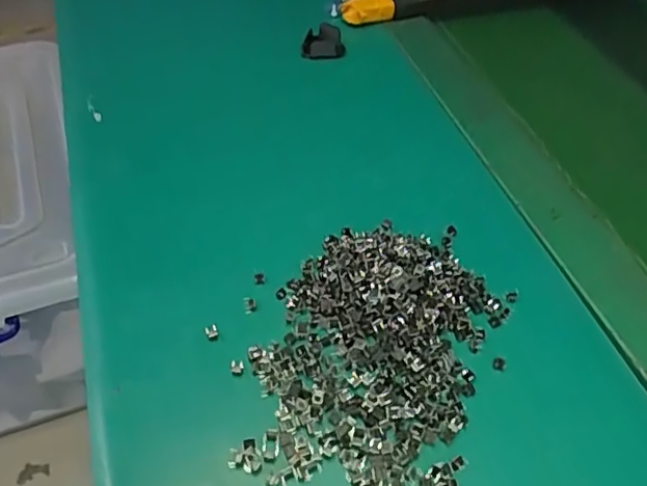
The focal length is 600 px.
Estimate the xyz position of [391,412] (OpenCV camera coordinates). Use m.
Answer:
(0.037, 0.092, 0.327)

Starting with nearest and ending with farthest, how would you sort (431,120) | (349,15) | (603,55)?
(349,15) < (431,120) < (603,55)

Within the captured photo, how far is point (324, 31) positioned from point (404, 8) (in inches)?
3.51

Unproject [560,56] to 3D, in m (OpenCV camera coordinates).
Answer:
(0.286, -0.225, 0.727)

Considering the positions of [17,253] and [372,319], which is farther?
[17,253]

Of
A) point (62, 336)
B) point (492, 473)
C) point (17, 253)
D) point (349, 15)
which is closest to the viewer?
point (492, 473)

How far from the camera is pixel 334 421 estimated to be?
12.77 inches

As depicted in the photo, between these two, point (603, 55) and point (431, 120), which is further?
point (603, 55)

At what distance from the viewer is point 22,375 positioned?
1.038 m

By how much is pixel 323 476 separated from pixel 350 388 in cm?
5.0

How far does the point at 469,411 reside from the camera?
1.085 ft

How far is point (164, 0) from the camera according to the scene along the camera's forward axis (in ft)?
2.616

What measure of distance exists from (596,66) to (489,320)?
524 mm

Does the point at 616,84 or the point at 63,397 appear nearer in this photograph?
the point at 616,84

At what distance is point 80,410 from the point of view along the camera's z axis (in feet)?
3.624

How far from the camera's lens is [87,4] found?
0.739 m

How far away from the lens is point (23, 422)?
41.86 inches

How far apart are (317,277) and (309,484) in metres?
0.124

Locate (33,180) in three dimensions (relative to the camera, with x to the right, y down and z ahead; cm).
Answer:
(-51.5, -11.2, 107.5)

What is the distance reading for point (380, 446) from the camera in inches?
12.40

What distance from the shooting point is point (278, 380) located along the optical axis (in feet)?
1.109

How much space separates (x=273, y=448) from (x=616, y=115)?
0.711 m

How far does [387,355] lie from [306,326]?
0.170ft
